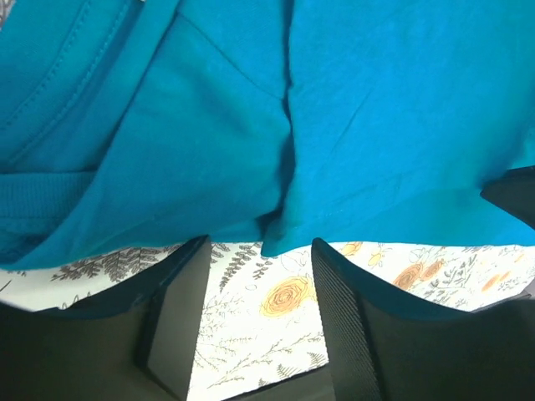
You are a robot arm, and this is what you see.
lateral correction for the blue fabric at (x=281, y=123): right: 0.9 cm
the blue fabric at (x=281, y=123) distance along gripper axis: 2.3 cm
